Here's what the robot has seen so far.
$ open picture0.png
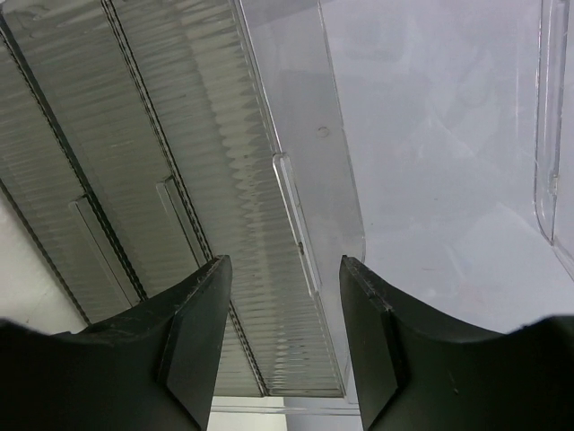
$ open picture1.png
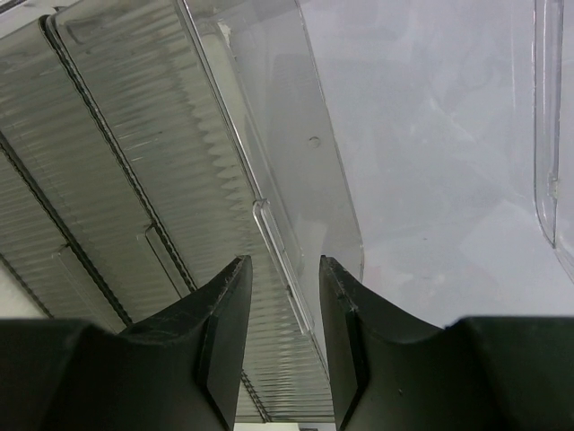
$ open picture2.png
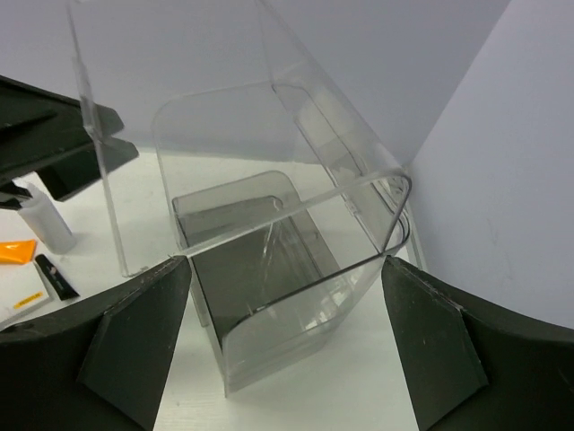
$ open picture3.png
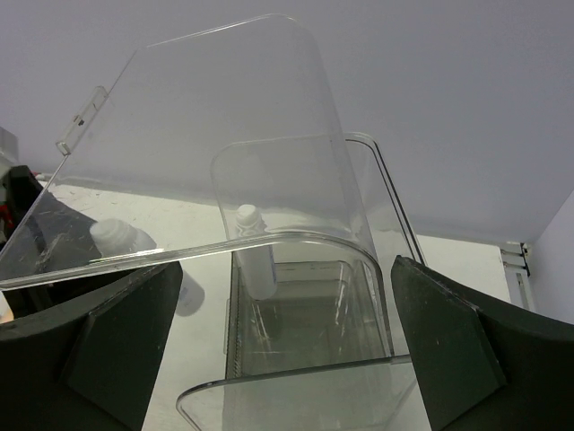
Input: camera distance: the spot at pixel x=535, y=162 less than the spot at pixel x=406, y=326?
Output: no
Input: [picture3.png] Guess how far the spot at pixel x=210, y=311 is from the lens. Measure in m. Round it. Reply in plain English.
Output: It's 0.60 m away.
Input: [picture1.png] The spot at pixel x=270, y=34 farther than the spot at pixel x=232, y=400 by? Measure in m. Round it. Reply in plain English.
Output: About 0.17 m further away.
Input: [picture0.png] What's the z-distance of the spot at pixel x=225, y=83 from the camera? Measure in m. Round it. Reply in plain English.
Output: 0.15 m, roughly.
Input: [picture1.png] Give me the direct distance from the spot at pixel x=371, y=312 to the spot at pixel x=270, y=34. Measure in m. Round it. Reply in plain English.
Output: That's roughly 0.25 m.
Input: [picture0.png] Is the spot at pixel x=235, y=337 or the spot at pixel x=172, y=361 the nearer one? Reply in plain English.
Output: I'd say the spot at pixel x=172, y=361.
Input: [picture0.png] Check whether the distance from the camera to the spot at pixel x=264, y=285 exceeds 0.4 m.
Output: no
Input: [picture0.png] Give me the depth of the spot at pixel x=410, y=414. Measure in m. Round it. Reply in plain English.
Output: Close to 0.07 m.
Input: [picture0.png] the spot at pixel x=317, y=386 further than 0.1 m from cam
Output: yes
